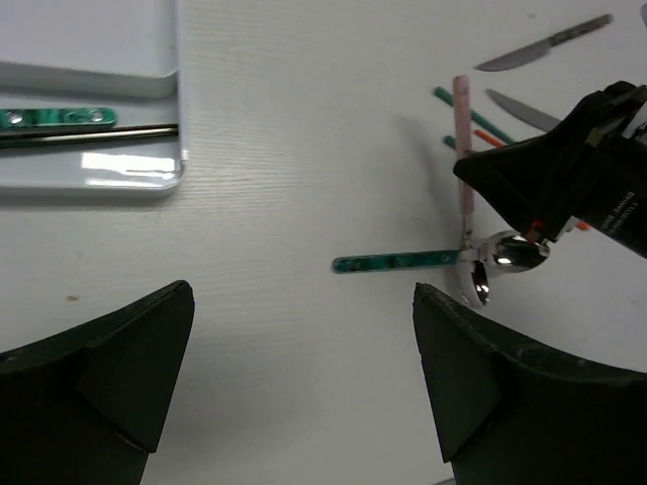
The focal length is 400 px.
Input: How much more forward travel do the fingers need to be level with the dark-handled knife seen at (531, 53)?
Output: ~0.365 m
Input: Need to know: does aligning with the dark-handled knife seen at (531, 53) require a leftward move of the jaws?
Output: No
